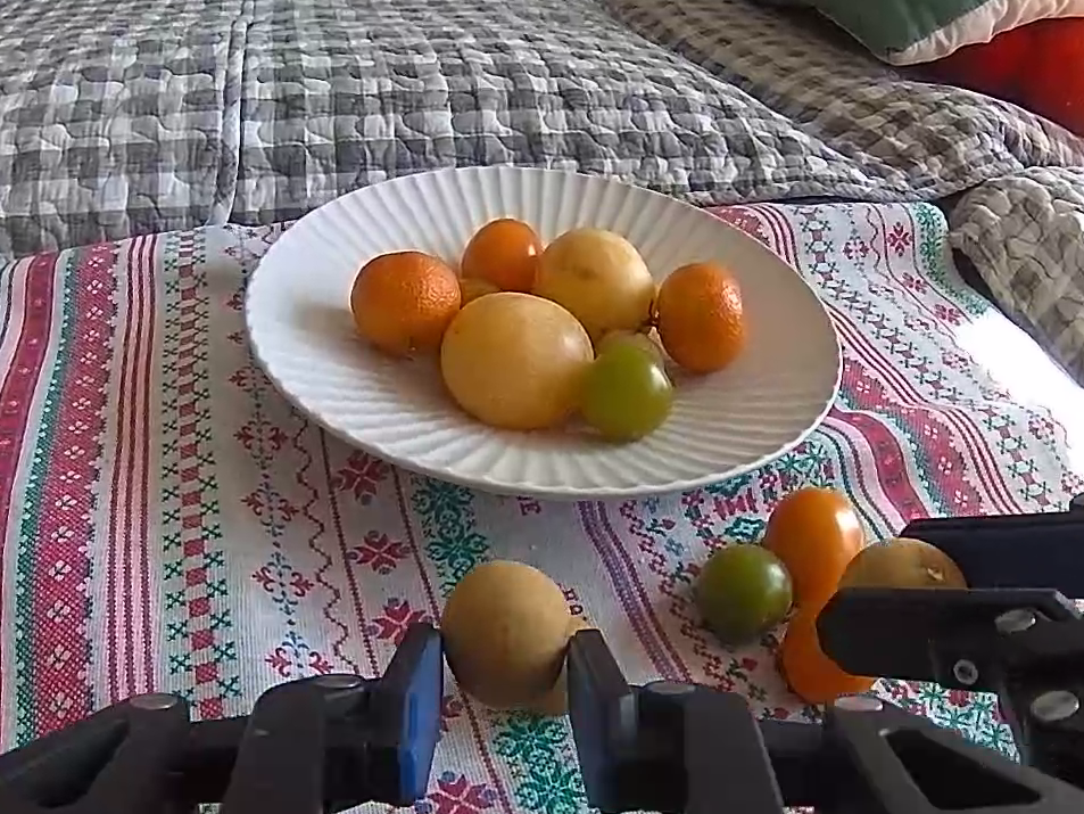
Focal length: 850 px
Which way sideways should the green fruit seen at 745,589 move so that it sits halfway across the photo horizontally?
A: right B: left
B
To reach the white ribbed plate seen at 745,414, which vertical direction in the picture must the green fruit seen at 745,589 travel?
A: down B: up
B
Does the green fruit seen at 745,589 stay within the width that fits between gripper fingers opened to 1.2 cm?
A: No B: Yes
A
